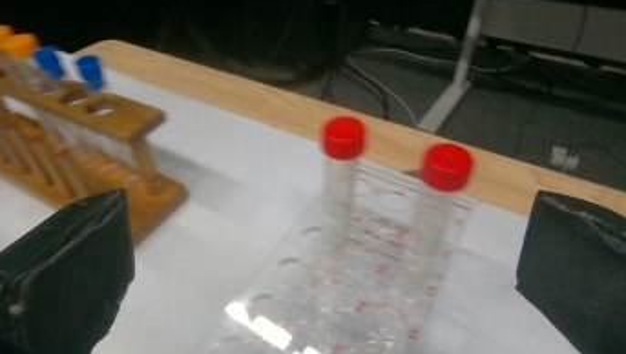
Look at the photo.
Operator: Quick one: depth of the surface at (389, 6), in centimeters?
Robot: About 205.6 centimeters.
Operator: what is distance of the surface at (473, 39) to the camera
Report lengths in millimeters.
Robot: I'd estimate 1480 millimeters.
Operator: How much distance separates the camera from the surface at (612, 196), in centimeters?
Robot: Its depth is about 36.3 centimeters.
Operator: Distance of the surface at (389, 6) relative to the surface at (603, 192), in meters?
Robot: Around 1.910 meters, point to point.
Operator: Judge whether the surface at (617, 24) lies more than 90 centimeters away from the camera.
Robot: Yes.
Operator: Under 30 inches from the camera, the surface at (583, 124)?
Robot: No.
